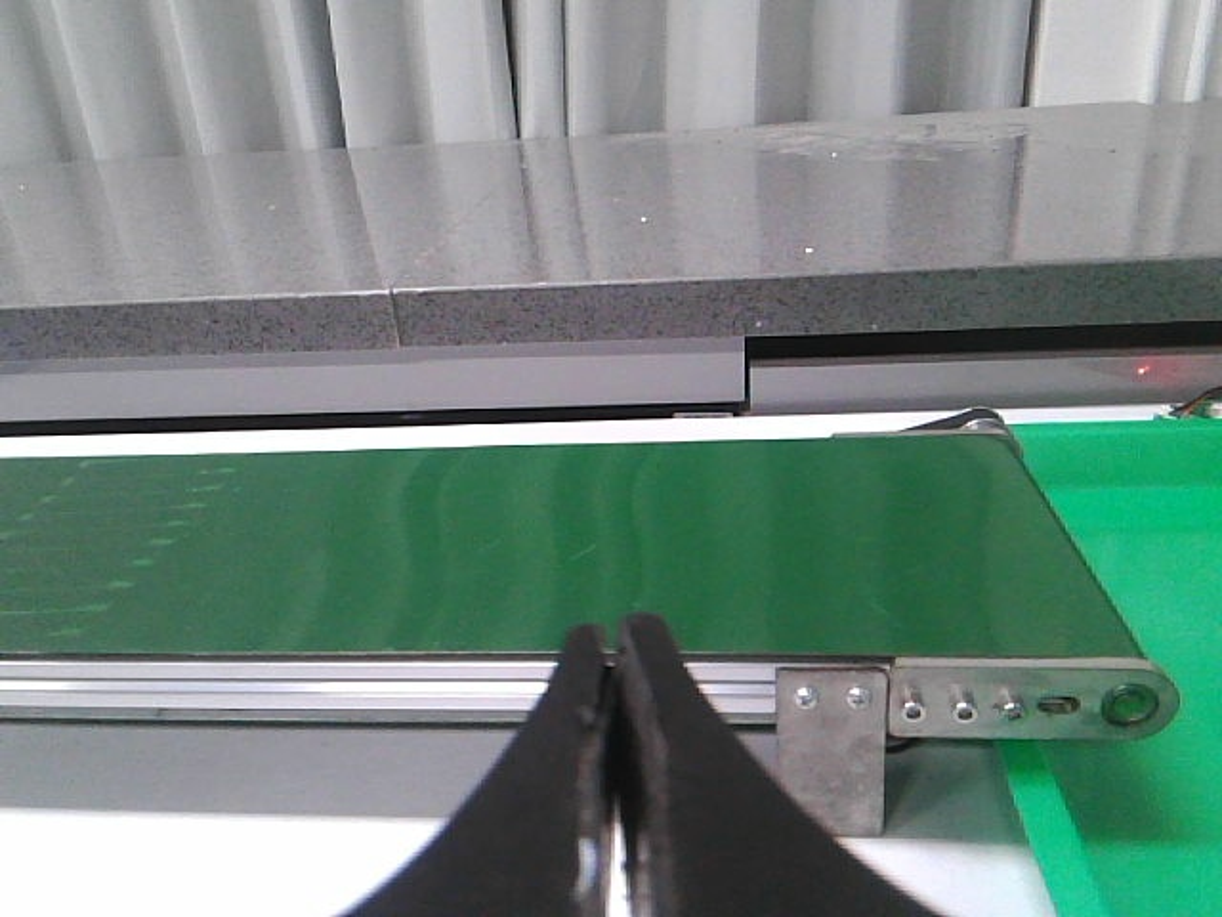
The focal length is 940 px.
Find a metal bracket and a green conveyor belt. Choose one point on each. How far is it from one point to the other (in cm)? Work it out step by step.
Metal bracket: at (829, 707), depth ≈ 29.0 cm
Green conveyor belt: at (1127, 822), depth ≈ 30.7 cm
Gap in the image plane ≈ 10.8 cm
Depth gap = 30.7 - 29.0 = 1.7 cm
Distance = √(gap in the image plane² + depth gap²) = √(10.8² + 1.7²) = 10.9 cm
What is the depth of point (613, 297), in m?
0.57
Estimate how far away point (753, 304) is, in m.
0.56
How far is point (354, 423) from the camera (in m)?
0.65
